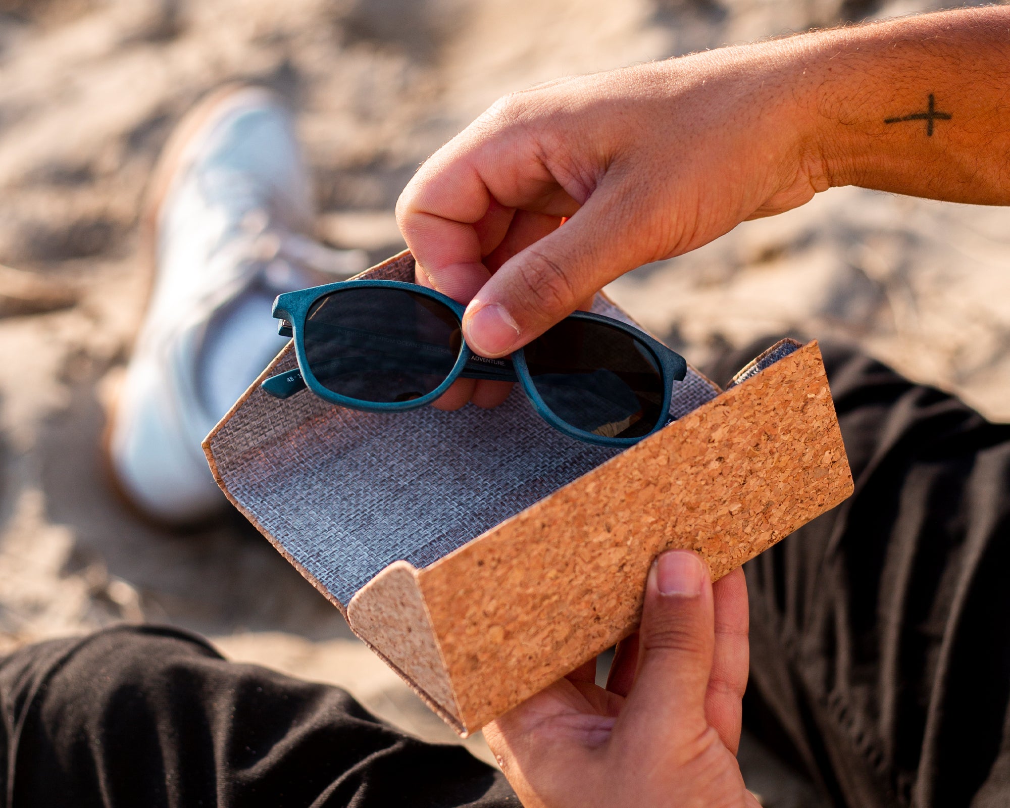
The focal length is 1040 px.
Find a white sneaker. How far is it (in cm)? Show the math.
Pixel: (211, 293)
Endpoints: (150, 517), (265, 90)
Apparent size = sqrt((265 - 150)^2 + (517 - 90)^2) = 442 px
Physical size: about 25.8 cm
Depth = focal length * physical size / apparent size = 1040 * 25.8 / 442 = 60.7 cm
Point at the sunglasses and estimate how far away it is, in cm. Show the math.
Pixel: (436, 353)
Endpoints: (279, 329), (669, 390)
Apparent size = sqrt((669 - 279)^2 + (390 - 329)^2) = 395 px
Physical size: about 13.9 cm
Depth = focal length * physical size / apparent size = 1040 * 13.9 / 395 = 36.6 cm
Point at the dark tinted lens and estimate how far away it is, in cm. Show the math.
Pixel: (381, 343)
Endpoints: (304, 339), (459, 345)
Apparent size = sqrt((459 - 304)^2 + (345 - 339)^2) = 155 px
Physical size: about 5.5 cm
Depth = focal length * physical size / apparent size = 1040 * 5.5 / 155 = 36.9 cm
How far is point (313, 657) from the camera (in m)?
0.511
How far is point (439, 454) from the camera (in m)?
0.363
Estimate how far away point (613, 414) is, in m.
0.359
